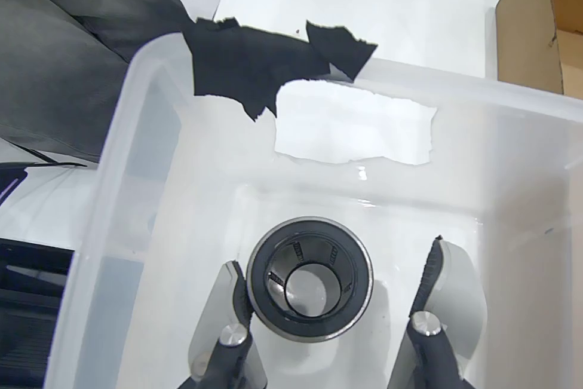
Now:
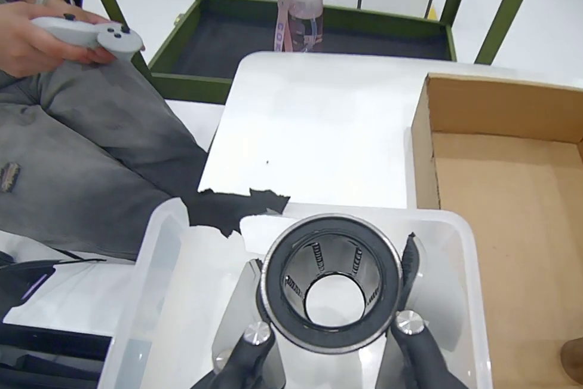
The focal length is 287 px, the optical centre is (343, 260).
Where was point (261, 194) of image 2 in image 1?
[327, 34]
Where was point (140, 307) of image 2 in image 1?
[118, 217]
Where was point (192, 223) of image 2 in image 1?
[198, 89]
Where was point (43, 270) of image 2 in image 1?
[14, 173]
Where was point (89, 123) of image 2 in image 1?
out of view
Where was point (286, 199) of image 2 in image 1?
[370, 48]
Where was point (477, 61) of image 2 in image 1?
out of view
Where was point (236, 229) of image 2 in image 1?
[270, 105]
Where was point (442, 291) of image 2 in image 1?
moved
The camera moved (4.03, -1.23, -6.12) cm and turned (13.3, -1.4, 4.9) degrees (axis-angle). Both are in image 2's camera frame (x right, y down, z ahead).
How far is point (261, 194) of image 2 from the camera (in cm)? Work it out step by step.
Same point in image 1: (327, 34)
Lens distortion: too large to triangulate
Depth by eye ~ 17.2 cm
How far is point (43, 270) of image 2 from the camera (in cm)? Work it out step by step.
Same point in image 1: (14, 173)
Lens distortion: too large to triangulate
Depth by eye ~ 50.9 cm
